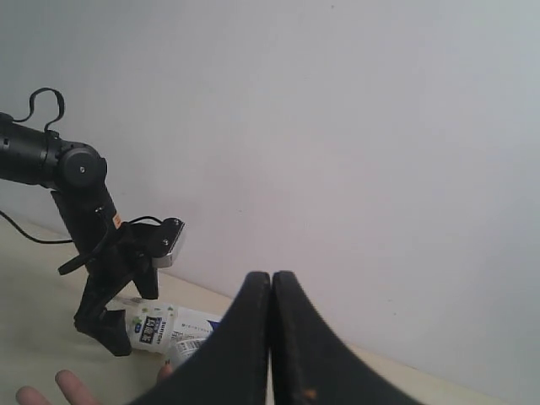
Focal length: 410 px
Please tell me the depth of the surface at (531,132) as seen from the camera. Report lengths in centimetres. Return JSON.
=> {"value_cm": 60.6}
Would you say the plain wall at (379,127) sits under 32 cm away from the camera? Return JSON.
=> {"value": false}
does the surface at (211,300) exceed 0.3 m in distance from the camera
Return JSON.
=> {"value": true}
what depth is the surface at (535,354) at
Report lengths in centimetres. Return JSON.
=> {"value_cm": 66.4}
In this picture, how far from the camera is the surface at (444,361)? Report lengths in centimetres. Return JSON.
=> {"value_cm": 70.1}
